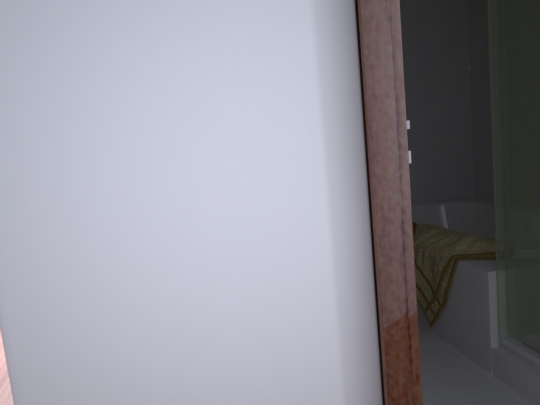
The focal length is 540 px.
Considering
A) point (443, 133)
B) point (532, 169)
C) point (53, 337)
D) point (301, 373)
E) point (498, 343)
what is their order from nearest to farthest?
point (53, 337) < point (301, 373) < point (532, 169) < point (498, 343) < point (443, 133)

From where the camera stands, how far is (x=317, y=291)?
1.12 meters

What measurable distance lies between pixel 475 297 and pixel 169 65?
1807 millimetres

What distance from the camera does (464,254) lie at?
2435mm

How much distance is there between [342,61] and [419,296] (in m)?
1.92

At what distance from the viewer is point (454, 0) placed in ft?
12.8

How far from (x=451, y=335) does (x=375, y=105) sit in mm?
1841

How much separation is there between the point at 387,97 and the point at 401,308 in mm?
428

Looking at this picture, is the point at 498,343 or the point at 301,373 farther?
the point at 498,343

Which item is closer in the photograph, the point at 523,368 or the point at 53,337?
the point at 53,337

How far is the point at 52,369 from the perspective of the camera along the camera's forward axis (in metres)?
1.03

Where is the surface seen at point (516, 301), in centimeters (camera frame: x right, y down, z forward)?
(98, 39, 213)

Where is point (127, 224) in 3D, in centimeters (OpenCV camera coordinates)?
(-27, 4, 103)

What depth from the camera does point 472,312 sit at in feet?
7.71

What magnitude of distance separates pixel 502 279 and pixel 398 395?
1.26 meters

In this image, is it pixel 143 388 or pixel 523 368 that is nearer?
pixel 143 388

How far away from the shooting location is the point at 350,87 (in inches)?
42.8

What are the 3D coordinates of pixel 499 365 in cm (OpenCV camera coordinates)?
(94, 67, 219)

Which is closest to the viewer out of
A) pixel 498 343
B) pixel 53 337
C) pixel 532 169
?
pixel 53 337

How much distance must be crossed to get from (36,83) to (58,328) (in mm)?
457

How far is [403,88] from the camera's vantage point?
3.47ft

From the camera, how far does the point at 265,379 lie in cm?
112

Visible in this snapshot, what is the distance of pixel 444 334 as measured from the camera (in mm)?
2619
